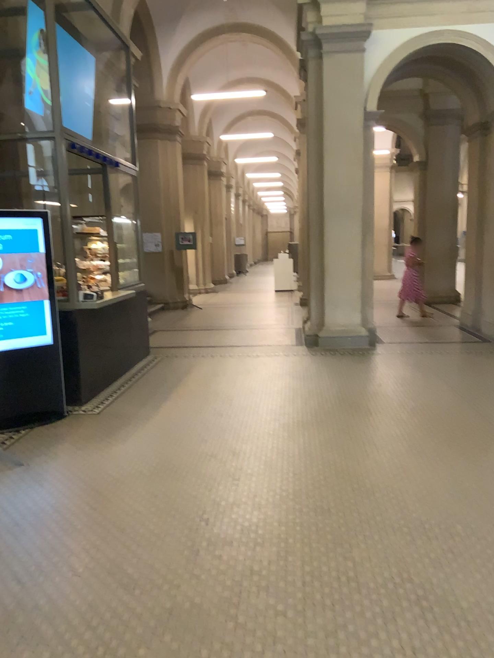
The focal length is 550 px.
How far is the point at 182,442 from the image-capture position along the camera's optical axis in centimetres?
418

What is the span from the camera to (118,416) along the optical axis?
4.84 metres

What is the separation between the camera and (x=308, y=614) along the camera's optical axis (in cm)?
220

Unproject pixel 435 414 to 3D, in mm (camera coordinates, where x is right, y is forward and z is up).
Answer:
(1564, 4594, -727)

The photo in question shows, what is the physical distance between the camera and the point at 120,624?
2182 mm

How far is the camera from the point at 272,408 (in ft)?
16.1

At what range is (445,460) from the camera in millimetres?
3682

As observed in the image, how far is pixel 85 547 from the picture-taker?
2.74 m

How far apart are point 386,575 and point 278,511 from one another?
2.50ft

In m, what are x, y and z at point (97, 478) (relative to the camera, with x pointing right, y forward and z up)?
(-0.98, 3.56, -0.98)

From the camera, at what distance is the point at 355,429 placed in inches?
170

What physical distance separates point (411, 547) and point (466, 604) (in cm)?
43

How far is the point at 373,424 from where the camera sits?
4418 millimetres

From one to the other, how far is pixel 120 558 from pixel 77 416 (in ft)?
8.06

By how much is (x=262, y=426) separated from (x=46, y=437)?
5.69 feet

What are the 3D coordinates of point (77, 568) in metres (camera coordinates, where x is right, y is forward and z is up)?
(-0.80, 2.57, -1.13)

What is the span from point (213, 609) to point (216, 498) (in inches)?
38.9
